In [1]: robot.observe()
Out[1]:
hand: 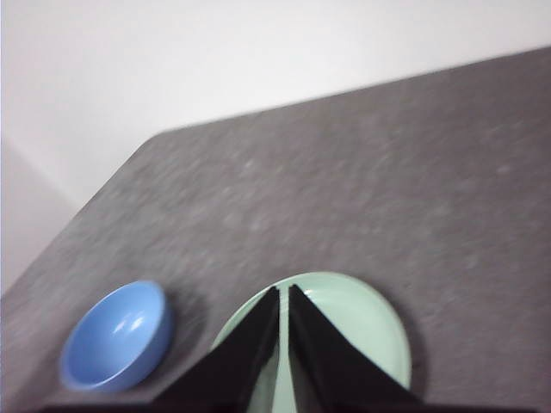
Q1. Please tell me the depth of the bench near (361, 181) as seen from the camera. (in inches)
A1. 21.2

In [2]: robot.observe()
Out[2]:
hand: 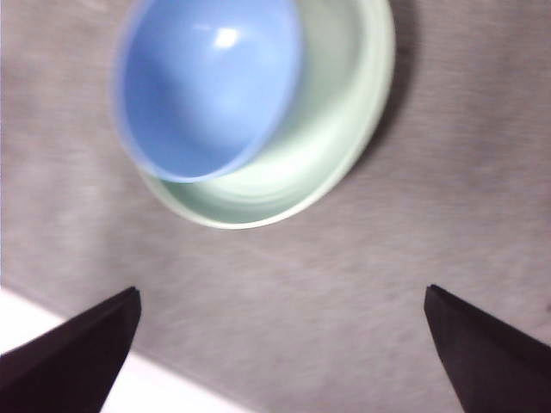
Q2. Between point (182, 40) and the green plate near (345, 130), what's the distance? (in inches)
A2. 5.5

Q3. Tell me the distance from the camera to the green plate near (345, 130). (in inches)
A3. 9.7

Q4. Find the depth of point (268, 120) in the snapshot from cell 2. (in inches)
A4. 10.8

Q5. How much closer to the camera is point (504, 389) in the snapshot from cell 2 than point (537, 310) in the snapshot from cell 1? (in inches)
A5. 9.3

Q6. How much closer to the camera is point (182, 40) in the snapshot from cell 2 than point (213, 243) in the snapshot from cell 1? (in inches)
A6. 11.6

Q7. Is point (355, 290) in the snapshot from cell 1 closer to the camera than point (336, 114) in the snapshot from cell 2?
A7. No

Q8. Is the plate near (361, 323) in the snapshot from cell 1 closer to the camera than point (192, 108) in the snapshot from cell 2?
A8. No

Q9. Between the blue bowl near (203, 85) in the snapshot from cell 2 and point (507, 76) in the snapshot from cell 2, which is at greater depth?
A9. blue bowl near (203, 85) in the snapshot from cell 2

